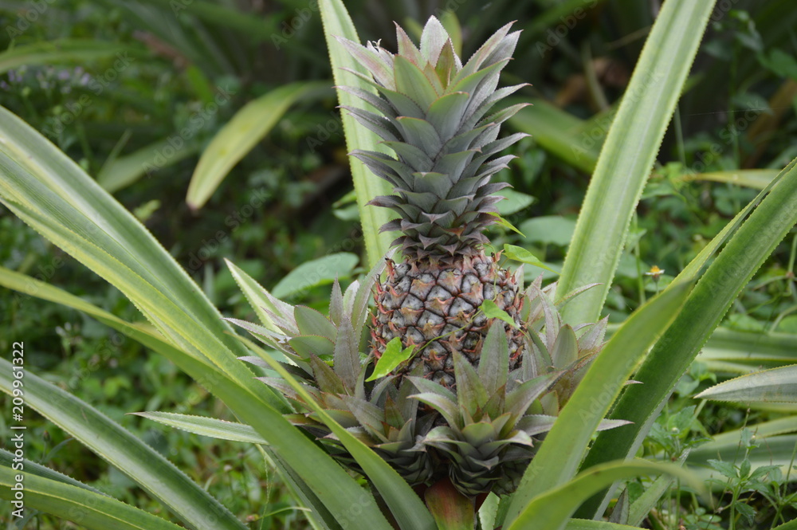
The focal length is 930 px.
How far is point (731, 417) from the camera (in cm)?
91.5
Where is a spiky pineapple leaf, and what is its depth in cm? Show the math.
Location: (206, 425)
Opposite edges: (128, 413), (267, 441)
Span in pixels = sqrt((267 - 128)^2 + (441 - 413)^2) = 142 px
Actual span: about 9.8 cm
Depth = focal length * actual span / span in pixels = 930 * 9.8 / 142 = 64.2 cm
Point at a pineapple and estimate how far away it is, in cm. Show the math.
Location: (435, 292)
Opposite edges: (431, 504), (435, 21)
Span in pixels = sqrt((435 - 431)^2 + (504 - 21)^2) = 483 px
Actual span: about 32.4 cm
Depth = focal length * actual span / span in pixels = 930 * 32.4 / 483 = 62.4 cm
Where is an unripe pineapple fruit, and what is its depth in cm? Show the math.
Location: (440, 195)
Opposite edges: (433, 20), (446, 383)
Span in pixels = sqrt((446 - 433)^2 + (383 - 20)^2) = 363 px
Actual span: about 24.5 cm
Depth = focal length * actual span / span in pixels = 930 * 24.5 / 363 = 62.8 cm
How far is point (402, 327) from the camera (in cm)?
63.0
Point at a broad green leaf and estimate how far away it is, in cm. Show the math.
Location: (595, 397)
Opposite edges: (509, 520), (681, 282)
Span in pixels = sqrt((681 - 509)^2 + (520 - 282)^2) = 294 px
Actual span: about 16.4 cm
Depth = focal length * actual span / span in pixels = 930 * 16.4 / 294 = 51.9 cm
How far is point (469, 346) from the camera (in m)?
0.634
